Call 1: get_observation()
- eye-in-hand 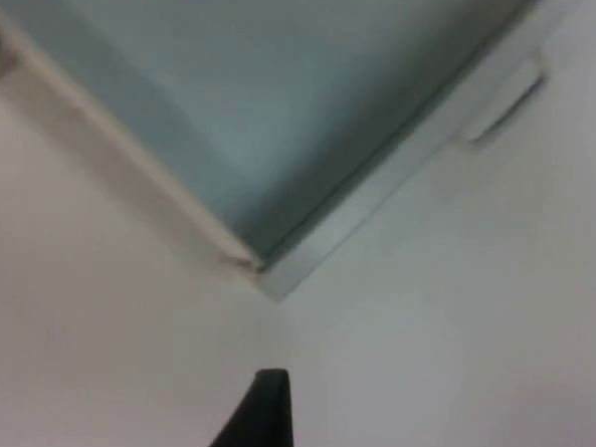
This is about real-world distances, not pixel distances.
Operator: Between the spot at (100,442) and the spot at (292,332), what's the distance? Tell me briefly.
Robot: Around 0.101 m, point to point.
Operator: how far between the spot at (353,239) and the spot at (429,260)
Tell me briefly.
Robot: Roughly 0.042 m in a straight line.
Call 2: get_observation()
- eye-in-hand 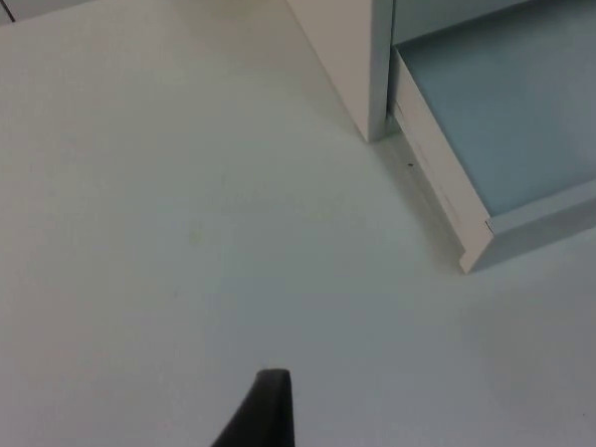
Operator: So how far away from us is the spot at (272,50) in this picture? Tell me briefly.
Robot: It's 0.576 m away.
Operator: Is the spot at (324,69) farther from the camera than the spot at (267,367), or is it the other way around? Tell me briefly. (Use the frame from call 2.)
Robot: The spot at (324,69) is farther.
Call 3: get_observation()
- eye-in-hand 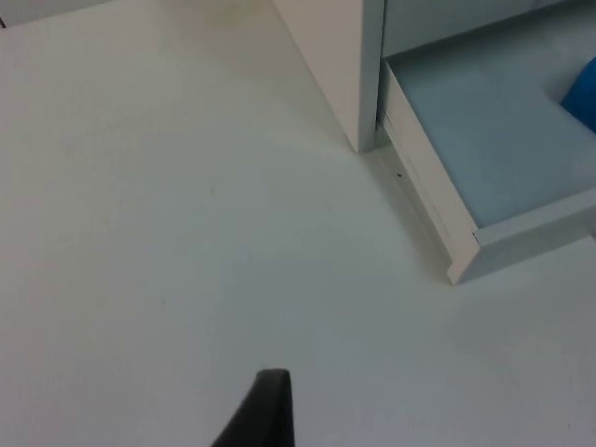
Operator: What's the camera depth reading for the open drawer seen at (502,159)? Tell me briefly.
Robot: The open drawer seen at (502,159) sits about 0.500 m away.
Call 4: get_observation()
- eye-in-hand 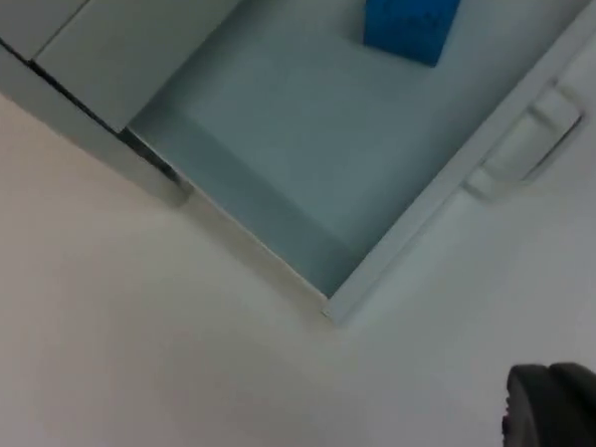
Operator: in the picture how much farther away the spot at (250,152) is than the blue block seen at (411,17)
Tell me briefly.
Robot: The gap is 0.058 m.
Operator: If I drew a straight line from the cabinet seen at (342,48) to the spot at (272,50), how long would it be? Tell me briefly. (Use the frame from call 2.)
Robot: roughly 0.106 m
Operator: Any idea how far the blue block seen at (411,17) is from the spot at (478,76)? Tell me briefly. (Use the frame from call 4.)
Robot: They're about 0.069 m apart.
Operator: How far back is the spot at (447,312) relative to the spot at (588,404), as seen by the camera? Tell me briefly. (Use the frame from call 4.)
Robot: Close to 0.267 m.
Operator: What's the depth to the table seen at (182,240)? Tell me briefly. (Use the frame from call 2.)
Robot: The table seen at (182,240) sits about 0.478 m away.
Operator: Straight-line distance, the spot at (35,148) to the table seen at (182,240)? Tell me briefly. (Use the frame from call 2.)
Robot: Roughly 0.166 m in a straight line.
